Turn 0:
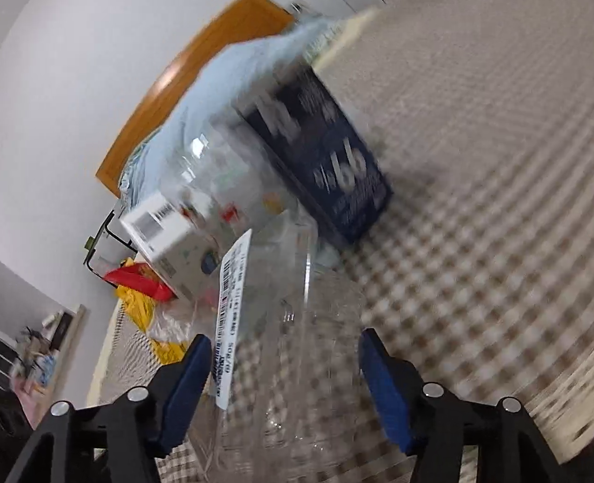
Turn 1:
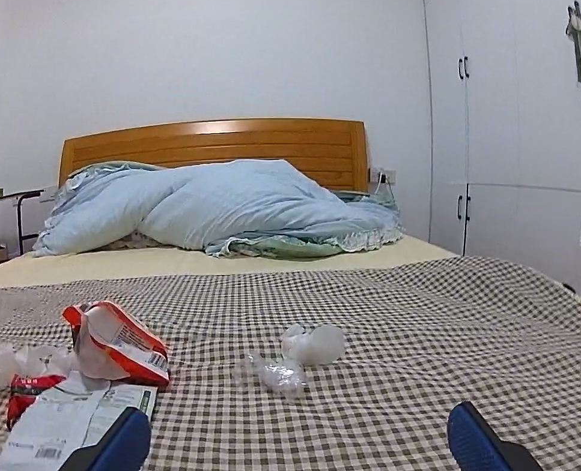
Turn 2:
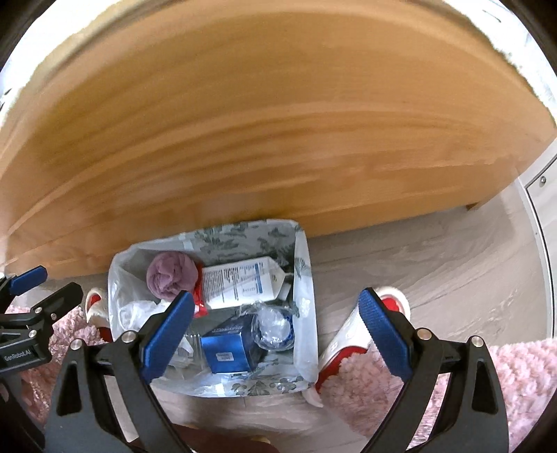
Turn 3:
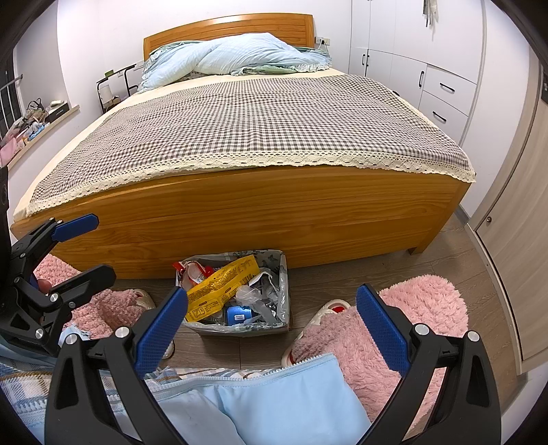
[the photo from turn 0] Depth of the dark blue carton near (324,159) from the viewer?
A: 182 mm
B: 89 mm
A

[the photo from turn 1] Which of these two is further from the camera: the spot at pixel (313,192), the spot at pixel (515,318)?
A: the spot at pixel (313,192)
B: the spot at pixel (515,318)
A

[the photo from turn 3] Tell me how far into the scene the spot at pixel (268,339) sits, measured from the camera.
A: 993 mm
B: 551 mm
B

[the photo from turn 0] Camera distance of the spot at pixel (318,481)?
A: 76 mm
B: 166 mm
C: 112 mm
C

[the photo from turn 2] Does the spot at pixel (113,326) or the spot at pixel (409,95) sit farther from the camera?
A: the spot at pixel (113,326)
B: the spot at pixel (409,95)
A

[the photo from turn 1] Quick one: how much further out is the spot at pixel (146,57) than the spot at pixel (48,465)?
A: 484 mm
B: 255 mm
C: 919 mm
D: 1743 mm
D

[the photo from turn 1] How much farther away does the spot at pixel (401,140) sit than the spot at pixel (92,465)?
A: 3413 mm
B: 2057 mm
B

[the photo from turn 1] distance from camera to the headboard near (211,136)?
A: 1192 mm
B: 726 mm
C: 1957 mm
C

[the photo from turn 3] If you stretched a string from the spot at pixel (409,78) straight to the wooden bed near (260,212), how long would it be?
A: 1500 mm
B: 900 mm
A

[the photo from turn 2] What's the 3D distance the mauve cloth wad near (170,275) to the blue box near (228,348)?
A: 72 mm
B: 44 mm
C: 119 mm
C

